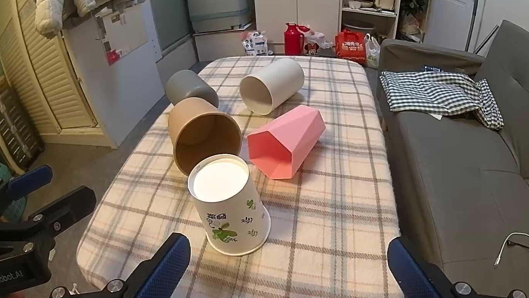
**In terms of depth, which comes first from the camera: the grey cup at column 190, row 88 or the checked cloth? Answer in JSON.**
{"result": "grey cup"}

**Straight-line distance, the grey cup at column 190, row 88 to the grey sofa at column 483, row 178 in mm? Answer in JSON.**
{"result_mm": 758}

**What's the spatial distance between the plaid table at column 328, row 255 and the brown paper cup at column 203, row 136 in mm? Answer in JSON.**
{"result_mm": 229}

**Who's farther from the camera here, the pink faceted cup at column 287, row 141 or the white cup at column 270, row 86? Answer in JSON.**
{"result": "white cup"}

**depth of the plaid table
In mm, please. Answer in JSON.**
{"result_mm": 219}

